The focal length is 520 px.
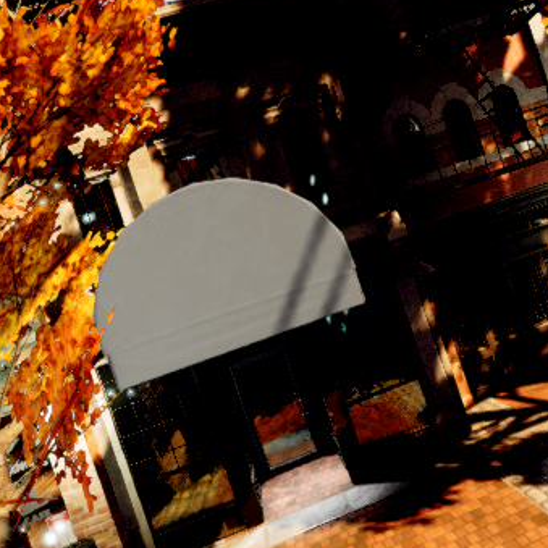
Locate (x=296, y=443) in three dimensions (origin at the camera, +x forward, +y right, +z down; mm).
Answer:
(9381, 449, 3042)

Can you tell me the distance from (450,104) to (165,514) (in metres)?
8.40

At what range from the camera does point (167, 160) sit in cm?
791

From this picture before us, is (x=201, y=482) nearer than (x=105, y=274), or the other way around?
(x=105, y=274)

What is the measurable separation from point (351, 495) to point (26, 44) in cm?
678

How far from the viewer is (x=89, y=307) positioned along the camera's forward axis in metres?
4.38

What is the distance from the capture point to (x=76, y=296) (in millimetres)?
3100

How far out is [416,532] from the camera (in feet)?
19.8

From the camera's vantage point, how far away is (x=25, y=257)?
527 cm

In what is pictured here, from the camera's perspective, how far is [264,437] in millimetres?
9355

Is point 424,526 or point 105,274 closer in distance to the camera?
point 105,274

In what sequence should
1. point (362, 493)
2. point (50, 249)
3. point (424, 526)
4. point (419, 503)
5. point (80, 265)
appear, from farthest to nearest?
point (362, 493)
point (419, 503)
point (424, 526)
point (50, 249)
point (80, 265)

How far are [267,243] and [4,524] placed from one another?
8.73ft

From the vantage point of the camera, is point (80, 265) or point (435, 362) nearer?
point (80, 265)

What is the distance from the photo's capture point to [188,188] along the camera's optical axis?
12.9ft

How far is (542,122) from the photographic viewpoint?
30.4 feet

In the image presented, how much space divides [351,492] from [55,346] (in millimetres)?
5728

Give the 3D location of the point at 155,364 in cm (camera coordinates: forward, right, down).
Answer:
(389, -84, 65)

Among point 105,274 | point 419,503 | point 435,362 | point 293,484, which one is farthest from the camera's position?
point 293,484

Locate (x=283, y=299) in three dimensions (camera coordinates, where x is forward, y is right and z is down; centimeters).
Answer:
(395, 9, 19)

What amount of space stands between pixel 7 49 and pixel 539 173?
350 inches

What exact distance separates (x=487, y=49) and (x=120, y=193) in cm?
706

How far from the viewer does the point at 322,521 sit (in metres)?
7.11
